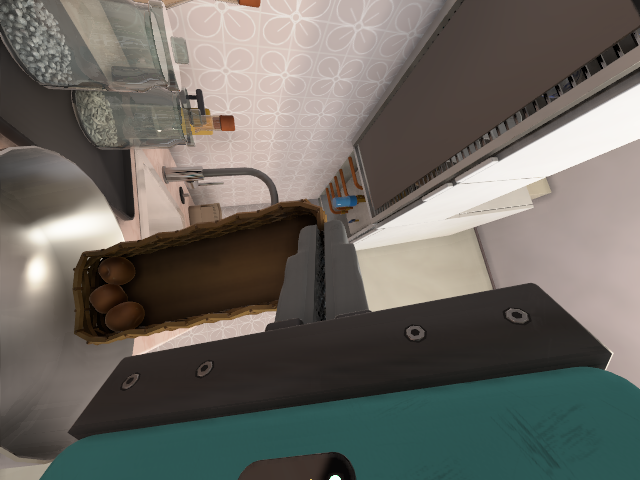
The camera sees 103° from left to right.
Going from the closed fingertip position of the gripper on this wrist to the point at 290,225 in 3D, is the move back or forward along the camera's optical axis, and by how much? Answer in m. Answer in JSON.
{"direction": "forward", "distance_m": 0.022}

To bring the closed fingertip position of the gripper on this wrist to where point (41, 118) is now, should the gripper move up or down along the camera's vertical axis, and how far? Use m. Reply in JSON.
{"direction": "up", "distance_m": 0.116}

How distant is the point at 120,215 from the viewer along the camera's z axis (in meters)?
0.390

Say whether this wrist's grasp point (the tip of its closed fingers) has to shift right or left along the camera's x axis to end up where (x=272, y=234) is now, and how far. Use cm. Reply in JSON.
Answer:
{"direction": "left", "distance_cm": 3.5}

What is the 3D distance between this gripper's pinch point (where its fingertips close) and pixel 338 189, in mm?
1262

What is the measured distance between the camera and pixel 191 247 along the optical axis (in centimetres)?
18.5

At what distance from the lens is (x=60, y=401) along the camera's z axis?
0.567ft

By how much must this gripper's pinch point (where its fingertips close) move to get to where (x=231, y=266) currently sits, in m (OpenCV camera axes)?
(-0.064, 0.020, 0.025)

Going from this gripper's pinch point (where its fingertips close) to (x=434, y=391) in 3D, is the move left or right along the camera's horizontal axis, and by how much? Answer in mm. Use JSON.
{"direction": "right", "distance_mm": 18}

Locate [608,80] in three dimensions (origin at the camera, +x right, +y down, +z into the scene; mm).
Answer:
(405, -224, 362)

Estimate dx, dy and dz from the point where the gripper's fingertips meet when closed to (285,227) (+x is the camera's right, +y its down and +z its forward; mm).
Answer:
(-26, -7, 23)

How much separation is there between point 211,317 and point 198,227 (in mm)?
55

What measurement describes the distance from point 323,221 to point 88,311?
0.553ft

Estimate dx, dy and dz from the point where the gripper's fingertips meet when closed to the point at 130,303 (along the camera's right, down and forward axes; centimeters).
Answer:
(-12.8, 4.3, 1.8)

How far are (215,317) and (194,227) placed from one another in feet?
0.185

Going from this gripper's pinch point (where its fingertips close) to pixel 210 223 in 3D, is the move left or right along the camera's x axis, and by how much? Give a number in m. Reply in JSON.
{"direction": "left", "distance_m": 0.070}

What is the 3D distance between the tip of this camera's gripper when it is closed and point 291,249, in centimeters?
3.0

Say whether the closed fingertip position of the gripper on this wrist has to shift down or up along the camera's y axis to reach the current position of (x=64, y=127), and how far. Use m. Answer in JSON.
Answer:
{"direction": "up", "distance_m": 0.123}

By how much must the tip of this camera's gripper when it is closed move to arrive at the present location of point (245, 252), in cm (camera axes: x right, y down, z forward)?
(-5.4, 1.0, 2.5)

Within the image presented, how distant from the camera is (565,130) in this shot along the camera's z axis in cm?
45.1
